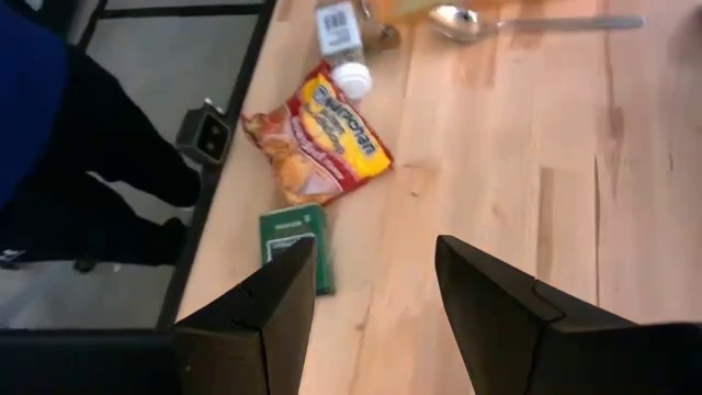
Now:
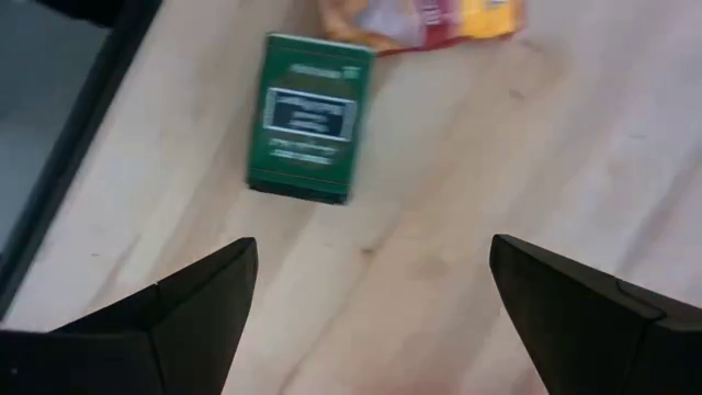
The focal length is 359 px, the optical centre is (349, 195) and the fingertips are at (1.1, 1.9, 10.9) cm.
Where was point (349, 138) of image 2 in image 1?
[317, 254]
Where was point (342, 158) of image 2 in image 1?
[317, 266]
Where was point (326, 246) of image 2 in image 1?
[331, 331]
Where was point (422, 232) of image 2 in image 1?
[391, 300]
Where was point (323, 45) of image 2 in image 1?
[289, 210]
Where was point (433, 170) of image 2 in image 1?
[382, 257]
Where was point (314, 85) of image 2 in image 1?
[290, 232]
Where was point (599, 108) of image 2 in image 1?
[467, 182]
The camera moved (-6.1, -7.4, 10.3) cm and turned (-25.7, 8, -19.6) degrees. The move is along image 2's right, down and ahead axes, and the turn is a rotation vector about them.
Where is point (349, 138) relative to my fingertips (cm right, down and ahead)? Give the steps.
In image 1: (317, 254)
Lens distortion: small
Without the rotation = (317, 254) rotated by (25.7, -8, 19.6) degrees = (273, 67)
Shift in x = 273 - 349 = -76 px
Pixels from centre = 273 - 349 = -76 px
Depth = (focal length * move right - pixels from centre * move ahead) / shift = (359 * (-6.1) - (-76) * 10.3) / (-76) = (-2189.9 - (-782.8)) / (-76) = -1407.1 / (-76) = 18.5 cm
Right of the camera = (x - centre x) * depth / focal length = (349 - 349) * 18.5 / 359 = 0.0 cm
Down from the camera = (y - centre y) * depth / focal length = (138 - 195) * 18.5 / 359 = -2.9 cm
From the fingertips = (right, down, depth) - fingertips = (0.0, -2.9, 18.5) - (1.1, 1.9, 10.9) = (-1.1, -4.8, 7.6) cm
Is that point where the fingertips would close? no
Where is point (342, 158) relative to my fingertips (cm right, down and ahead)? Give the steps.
In image 1: (317, 266)
Lens distortion: small
Without the rotation = (317, 266) rotated by (25.7, -8, 19.6) degrees = (270, 80)
Shift in y = 80 - 158 = -78 px
Pixels from centre = 80 - 195 = -115 px
Depth = (focal length * move down - pixels from centre * move ahead) / shift = (359 * (-7.4) - (-115) * 10.3) / (-78) = (-2656.6 - (-1184.5)) / (-78) = -1472.1 / (-78) = 18.9 cm
Right of the camera = (x - centre x) * depth / focal length = (342 - 349) * 18.9 / 359 = -0.4 cm
Down from the camera = (y - centre y) * depth / focal length = (158 - 195) * 18.9 / 359 = -1.9 cm
From the fingertips = (right, down, depth) - fingertips = (-0.4, -1.9, 18.9) - (1.1, 1.9, 10.9) = (-1.5, -3.8, 8.0) cm
Is that point where the fingertips would close? no
